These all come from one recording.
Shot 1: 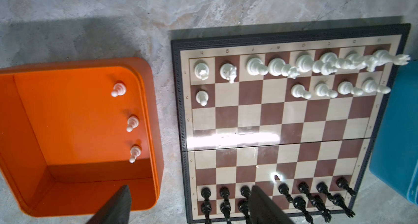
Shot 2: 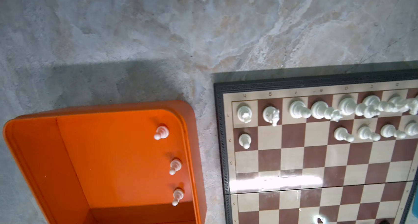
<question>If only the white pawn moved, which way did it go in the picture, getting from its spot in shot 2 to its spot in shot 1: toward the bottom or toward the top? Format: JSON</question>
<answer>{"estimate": "toward the top"}</answer>
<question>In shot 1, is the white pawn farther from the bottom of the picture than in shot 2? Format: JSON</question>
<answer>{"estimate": "yes"}</answer>
